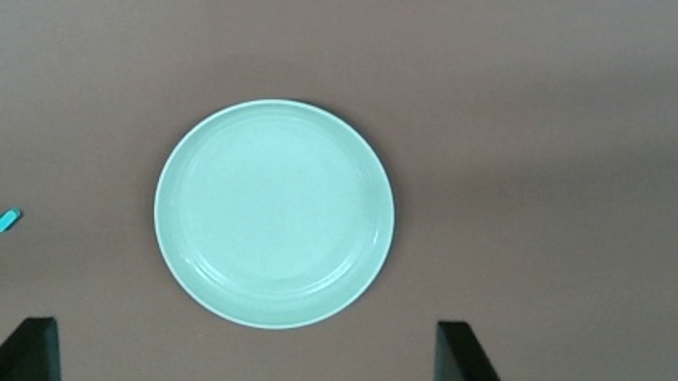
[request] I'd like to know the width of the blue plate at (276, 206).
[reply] 19.8 cm.
